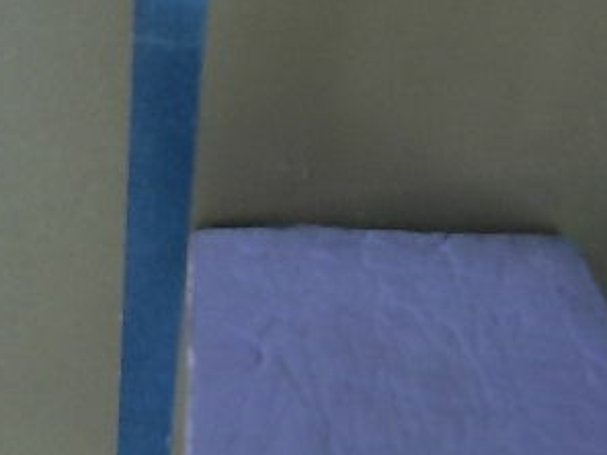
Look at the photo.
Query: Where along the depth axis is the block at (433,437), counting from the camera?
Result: 11.6 cm
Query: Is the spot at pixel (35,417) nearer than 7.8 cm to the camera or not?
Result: Nope
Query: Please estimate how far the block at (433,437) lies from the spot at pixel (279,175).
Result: 5.2 cm
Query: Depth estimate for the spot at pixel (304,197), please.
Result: 15.3 cm
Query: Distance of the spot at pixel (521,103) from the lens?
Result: 14.6 cm
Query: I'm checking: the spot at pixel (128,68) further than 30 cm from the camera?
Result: Nope
